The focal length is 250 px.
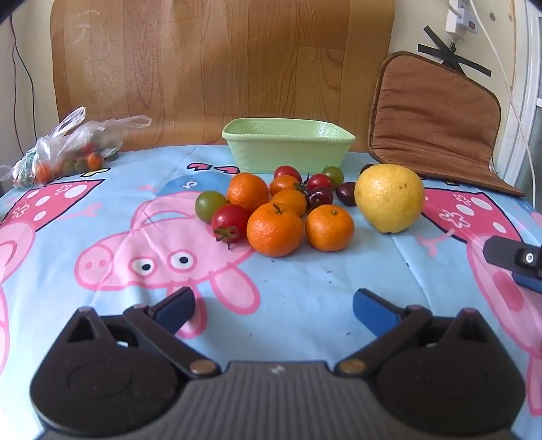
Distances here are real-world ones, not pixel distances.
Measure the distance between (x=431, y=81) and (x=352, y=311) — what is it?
19.80 inches

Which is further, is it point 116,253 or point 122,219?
point 122,219

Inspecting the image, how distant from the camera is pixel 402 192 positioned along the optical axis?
0.593 ft

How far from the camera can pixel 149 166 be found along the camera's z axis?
33.9 cm

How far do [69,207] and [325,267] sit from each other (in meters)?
0.306

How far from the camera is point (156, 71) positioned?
383mm

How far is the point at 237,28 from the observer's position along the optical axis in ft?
1.101

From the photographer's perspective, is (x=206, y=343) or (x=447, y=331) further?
(x=206, y=343)

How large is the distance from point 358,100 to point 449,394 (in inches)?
20.10

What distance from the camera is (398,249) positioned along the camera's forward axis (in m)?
0.197

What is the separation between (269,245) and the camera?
6.82 inches

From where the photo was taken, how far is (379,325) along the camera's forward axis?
108 millimetres

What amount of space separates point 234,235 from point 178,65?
0.407 metres

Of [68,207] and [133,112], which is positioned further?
[133,112]

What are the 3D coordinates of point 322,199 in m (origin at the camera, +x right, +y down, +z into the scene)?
(0.042, -0.031, 0.228)

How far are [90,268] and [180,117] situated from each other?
0.394 metres

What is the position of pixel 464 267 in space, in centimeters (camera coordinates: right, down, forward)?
(16.5, 3.0, 17.6)

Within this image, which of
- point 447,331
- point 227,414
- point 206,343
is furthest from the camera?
point 206,343

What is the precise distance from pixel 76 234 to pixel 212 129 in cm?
34.5

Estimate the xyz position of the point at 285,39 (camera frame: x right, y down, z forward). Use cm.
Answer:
(1.4, -34.5, 35.1)

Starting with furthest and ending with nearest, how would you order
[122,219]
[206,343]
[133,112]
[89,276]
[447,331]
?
1. [133,112]
2. [122,219]
3. [89,276]
4. [206,343]
5. [447,331]

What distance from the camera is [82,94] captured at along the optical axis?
1.259 ft

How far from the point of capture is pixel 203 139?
45.4 centimetres
